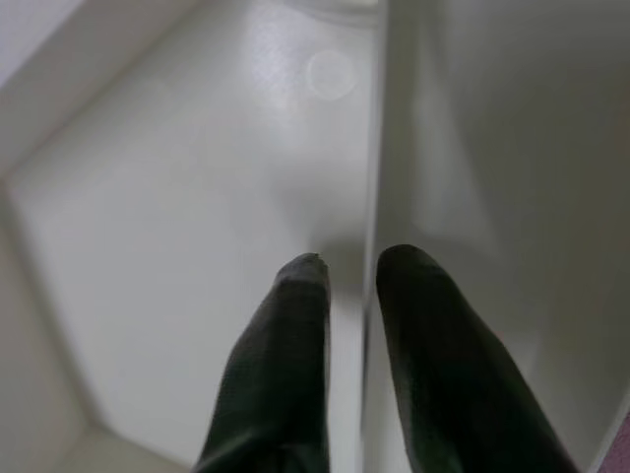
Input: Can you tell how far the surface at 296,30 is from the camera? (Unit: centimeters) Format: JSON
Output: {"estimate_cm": 9}
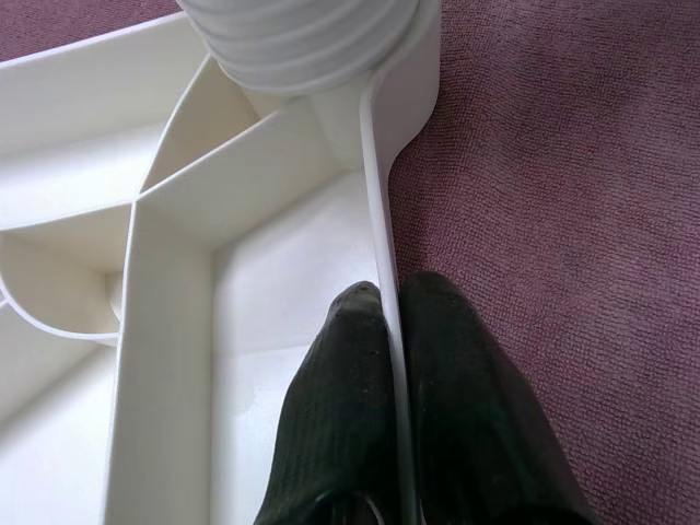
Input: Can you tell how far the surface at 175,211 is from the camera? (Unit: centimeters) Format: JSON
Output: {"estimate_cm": 13}
